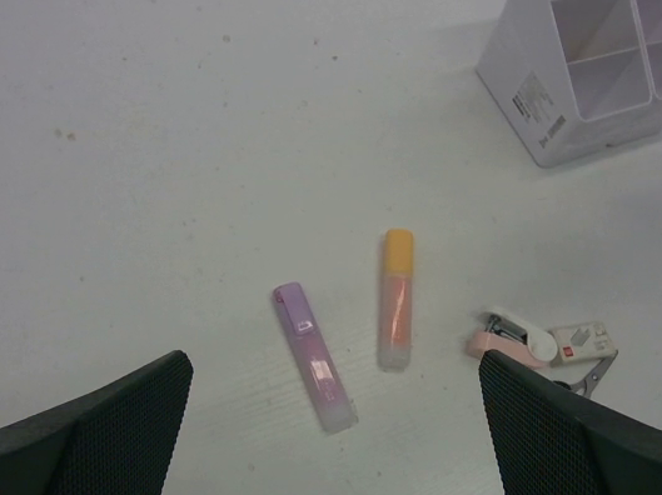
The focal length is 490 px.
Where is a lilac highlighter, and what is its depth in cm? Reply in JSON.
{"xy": [327, 393], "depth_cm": 36.0}
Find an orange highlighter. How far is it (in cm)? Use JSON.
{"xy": [399, 243], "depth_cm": 40.7}
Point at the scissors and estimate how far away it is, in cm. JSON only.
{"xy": [588, 384], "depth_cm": 41.0}
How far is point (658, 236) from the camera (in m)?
0.488
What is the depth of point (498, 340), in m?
0.385
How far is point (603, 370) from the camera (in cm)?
41.9
